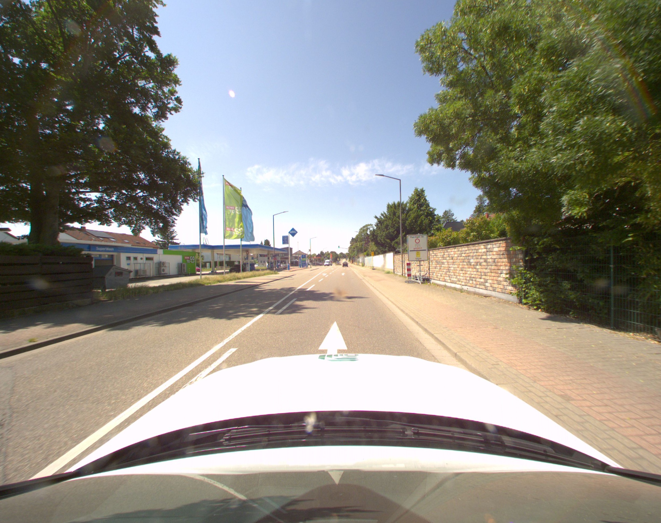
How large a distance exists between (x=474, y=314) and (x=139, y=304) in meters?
12.0

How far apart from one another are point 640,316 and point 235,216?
25.7m

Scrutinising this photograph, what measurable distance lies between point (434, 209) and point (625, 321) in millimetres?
31064

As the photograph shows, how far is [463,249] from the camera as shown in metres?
10.8

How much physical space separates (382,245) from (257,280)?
15.4 metres

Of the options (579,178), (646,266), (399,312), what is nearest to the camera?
(579,178)

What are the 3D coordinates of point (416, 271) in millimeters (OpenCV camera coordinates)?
(5929, 795, 18101)

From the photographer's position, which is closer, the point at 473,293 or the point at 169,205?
the point at 473,293

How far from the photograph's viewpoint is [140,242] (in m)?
68.9

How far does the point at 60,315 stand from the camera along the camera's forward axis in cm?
796

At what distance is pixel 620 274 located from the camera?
5.01 m

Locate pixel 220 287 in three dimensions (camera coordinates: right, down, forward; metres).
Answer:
(-7.61, 1.82, 16.38)

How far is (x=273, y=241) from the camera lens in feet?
116

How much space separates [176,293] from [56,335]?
26.5 feet

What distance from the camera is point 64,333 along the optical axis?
5.65 meters

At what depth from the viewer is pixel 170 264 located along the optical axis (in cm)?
3692

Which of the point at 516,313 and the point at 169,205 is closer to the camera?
the point at 516,313

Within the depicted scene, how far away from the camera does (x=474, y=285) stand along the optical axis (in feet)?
32.5

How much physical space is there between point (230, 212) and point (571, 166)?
25135 millimetres

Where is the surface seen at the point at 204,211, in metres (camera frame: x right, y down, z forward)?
(-11.23, -4.06, 21.18)

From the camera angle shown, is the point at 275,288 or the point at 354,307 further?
the point at 275,288

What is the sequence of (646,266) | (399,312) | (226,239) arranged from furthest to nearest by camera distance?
(226,239), (399,312), (646,266)

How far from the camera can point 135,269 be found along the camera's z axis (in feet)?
100
